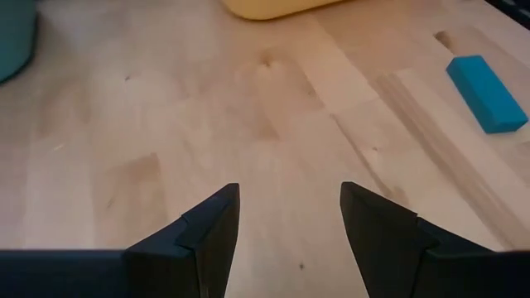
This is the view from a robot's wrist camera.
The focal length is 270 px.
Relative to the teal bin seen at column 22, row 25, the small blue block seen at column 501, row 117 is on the right in the image.
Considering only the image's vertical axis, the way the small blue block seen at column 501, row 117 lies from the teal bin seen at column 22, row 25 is down.
